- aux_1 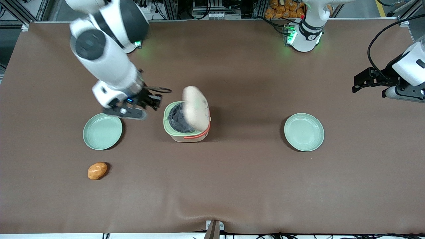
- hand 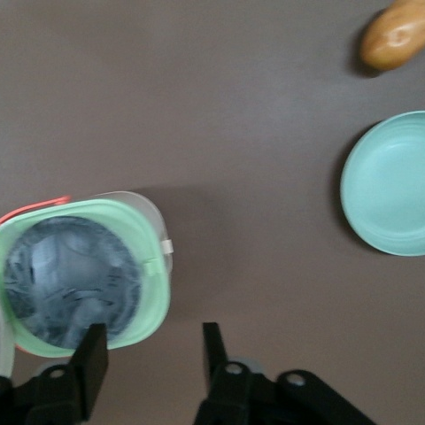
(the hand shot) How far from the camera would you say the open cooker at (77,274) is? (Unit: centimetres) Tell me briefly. Estimated at 33.8 centimeters.
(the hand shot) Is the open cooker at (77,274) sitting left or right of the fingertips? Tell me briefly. It's left for the open cooker at (77,274).
